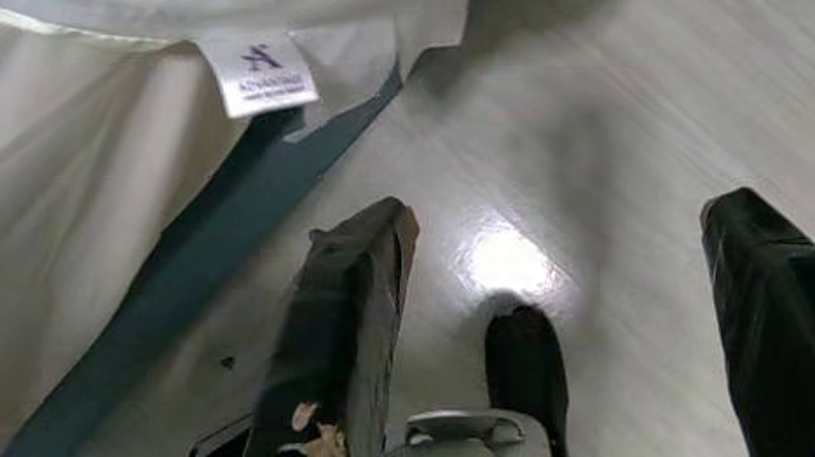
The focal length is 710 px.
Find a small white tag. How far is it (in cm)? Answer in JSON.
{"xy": [262, 70], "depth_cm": 26.5}
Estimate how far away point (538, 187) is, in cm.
64.6
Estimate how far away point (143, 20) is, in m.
0.234
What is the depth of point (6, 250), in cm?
30.1
